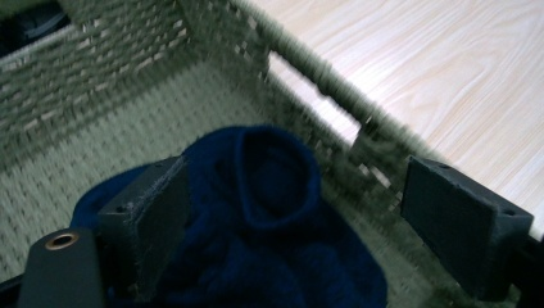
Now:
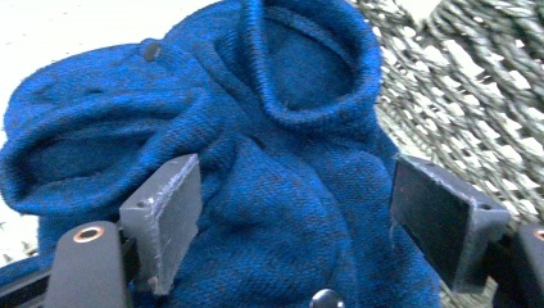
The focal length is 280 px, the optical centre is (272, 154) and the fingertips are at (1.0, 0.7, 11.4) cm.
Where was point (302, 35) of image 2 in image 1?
[274, 159]
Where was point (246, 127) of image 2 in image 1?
[237, 226]
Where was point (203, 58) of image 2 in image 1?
[208, 175]
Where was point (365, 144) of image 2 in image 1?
[318, 238]
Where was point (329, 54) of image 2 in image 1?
[293, 171]
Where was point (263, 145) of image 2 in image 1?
[247, 240]
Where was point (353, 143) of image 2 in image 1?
[310, 238]
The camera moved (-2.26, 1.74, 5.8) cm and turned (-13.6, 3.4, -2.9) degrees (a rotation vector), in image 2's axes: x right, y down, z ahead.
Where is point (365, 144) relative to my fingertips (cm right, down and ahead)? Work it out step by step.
Same point in image 1: (318, 238)
Lens distortion: small
Without the rotation = (318, 238) rotated by (13.6, -3.4, 2.9) degrees = (297, 170)
Shift in x = 297 - 365 = -68 px
Pixels from centre = 297 - 272 = 25 px
Depth = (focal length × move right - pixels from centre × move ahead) / shift = (280 × (-2.26) - 25 × 5.8) / (-68) = (-632.8 - 145) / (-68) = -777.8 / (-68) = 11.4 cm
Right of the camera = (x - centre x) × depth / focal length = (365 - 272) × 11.4 / 280 = 3.8 cm
Down from the camera = (y - centre y) × depth / focal length = (144 - 154) × 11.4 / 280 = -0.4 cm
Offset = (right, down, depth) - fingertips = (3.8, -0.4, 11.4) - (1.0, 0.7, 11.4) = (2.8, -1.1, 0.0) cm
Is that point where the fingertips would close? maybe
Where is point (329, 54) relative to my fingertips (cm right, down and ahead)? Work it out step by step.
Same point in image 1: (293, 171)
Lens distortion: small
Without the rotation = (293, 171) rotated by (13.6, -3.4, 2.9) degrees = (277, 105)
Shift in x = 277 - 329 = -52 px
Pixels from centre = 277 - 272 = 5 px
Depth = (focal length × move right - pixels from centre × move ahead) / shift = (280 × (-2.26) - 5 × 5.8) / (-52) = (-632.8 - 29) / (-52) = -661.8 / (-52) = 12.7 cm
Right of the camera = (x - centre x) × depth / focal length = (329 - 272) × 12.7 / 280 = 2.6 cm
Down from the camera = (y - centre y) × depth / focal length = (54 - 154) × 12.7 / 280 = -4.5 cm
Offset = (right, down, depth) - fingertips = (2.6, -4.5, 12.7) - (1.0, 0.7, 11.4) = (1.6, -5.2, 1.3) cm
Is that point where the fingertips would close? no
